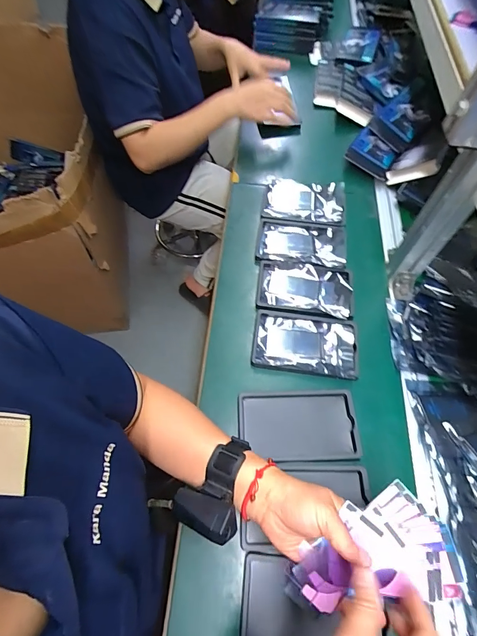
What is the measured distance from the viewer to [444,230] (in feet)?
1.545

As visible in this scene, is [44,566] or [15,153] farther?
[15,153]

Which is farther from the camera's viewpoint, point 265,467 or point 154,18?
point 154,18

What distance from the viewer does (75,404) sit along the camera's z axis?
266 millimetres

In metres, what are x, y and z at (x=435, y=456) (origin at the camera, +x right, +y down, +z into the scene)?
(0.256, 0.181, 0.441)

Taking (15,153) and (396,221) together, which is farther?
(15,153)

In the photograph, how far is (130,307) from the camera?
1317mm

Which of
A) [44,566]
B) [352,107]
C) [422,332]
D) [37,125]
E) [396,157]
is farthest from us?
[37,125]

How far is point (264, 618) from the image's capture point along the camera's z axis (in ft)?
1.209

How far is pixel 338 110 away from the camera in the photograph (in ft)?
2.588

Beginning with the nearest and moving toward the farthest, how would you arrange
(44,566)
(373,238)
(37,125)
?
(44,566), (373,238), (37,125)

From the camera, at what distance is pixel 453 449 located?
1.466ft

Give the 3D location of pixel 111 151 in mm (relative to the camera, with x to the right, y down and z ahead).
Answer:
(-337, -442, 897)

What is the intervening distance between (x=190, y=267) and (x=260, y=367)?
0.983 m

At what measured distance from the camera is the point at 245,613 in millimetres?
373

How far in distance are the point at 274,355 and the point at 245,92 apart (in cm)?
51.9

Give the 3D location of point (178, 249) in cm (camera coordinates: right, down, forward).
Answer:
(-25.7, -29.5, 145.3)

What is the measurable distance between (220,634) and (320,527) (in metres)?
0.190

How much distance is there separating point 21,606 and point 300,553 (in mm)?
239

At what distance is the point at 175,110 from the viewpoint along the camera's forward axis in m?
0.723

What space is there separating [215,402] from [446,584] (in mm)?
323

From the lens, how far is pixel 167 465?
0.401 meters

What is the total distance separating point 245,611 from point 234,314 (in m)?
0.381
